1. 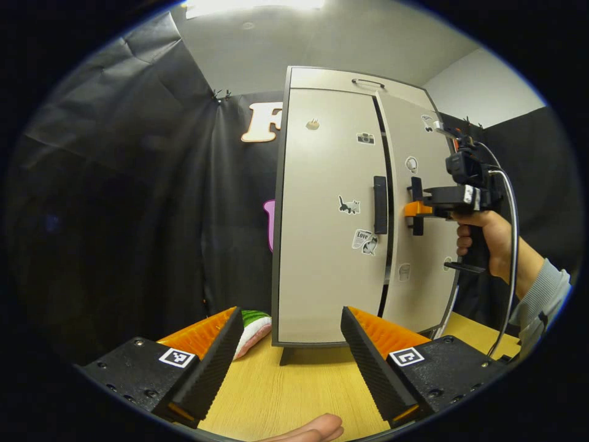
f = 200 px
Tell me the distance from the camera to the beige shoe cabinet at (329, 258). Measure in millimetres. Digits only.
419
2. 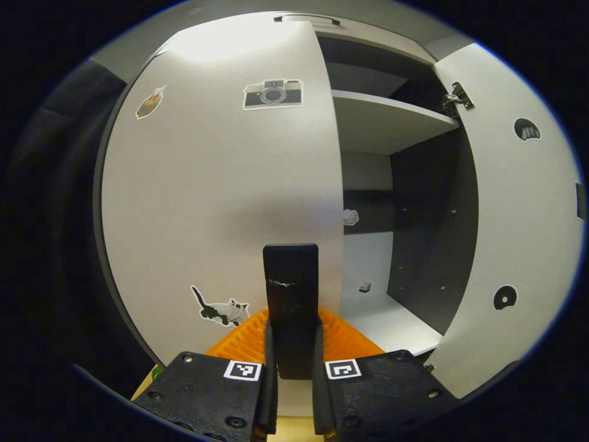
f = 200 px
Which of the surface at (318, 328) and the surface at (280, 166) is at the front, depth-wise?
surface at (318, 328)
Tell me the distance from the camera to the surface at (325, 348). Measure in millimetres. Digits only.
83
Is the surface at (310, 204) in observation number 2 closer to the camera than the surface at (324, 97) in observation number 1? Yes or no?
Yes.
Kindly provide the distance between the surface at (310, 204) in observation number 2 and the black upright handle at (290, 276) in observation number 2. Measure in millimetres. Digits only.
66
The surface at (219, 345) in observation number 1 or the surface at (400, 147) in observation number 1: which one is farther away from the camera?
surface at (400, 147) in observation number 1
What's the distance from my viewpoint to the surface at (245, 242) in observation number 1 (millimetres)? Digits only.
858
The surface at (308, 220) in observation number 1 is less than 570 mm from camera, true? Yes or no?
Yes.
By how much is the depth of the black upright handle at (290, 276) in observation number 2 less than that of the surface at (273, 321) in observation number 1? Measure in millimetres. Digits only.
313
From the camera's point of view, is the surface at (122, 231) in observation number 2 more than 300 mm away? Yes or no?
No.
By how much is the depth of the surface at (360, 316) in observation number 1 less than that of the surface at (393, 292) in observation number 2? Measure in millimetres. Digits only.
337
